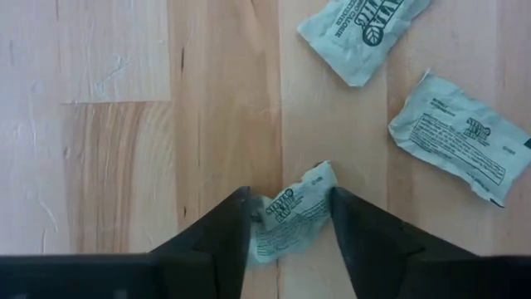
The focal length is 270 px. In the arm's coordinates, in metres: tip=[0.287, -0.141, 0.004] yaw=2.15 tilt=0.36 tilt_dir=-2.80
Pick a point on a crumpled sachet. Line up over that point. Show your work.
Crumpled sachet: at (287, 217)
Where the gripper would land: (292, 198)
Error right in the image ≈ -0.003 m
Error up in the image ≈ -0.006 m
Image right, in the arm's axes = (cos(yaw), sin(yaw)) = (cos(2.15), sin(2.15)) = (-0.547, 0.837)
Image up, in the arm's axes = (-sin(yaw), cos(yaw)) = (-0.837, -0.547)
Move = error right × image right + error up × image up = -0.003 × (-0.547, 0.837) + (-0.006) × (-0.837, -0.547) = (0.007, 0.001) m
Target = tip + move = (0.287, -0.141) + (0.007, 0.001) = (0.294, -0.140) m
Length of the move = √(0.007² + 0.001²) = 0.007 m
Lined up before moving (within 0.02 m)? 0.007 < 0.02, so yes
